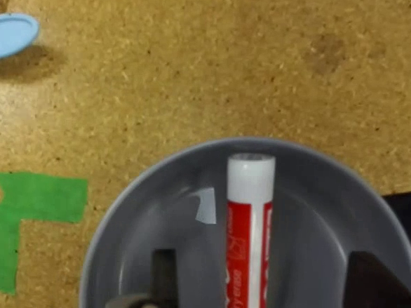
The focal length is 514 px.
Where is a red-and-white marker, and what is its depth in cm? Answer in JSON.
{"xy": [249, 265], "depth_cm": 19.0}
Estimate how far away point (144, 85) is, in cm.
24.5
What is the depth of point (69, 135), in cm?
24.6
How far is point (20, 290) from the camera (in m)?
0.245
